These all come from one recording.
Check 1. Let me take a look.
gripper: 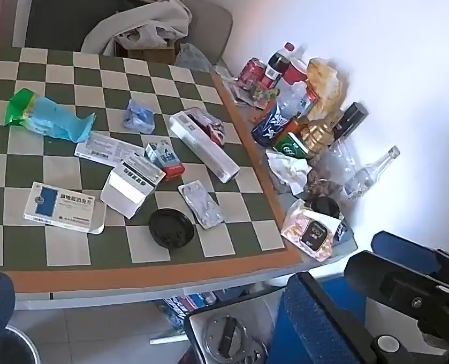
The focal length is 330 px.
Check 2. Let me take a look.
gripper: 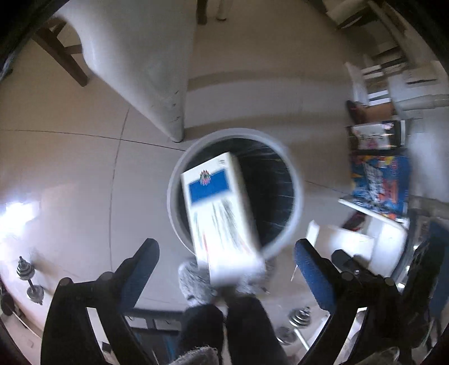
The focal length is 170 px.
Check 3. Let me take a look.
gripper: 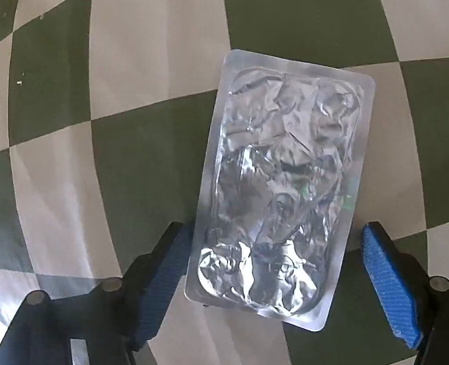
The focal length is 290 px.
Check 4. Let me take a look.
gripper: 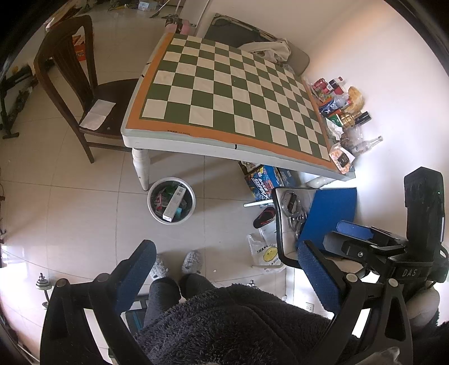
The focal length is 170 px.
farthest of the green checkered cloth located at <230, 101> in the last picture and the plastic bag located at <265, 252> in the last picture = the plastic bag
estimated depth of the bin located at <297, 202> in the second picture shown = 11.6 in
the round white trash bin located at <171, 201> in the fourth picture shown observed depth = 30.5 in
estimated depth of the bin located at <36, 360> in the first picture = 26.7 in
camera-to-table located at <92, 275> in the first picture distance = 19.3 in
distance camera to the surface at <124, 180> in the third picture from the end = 17.7 in
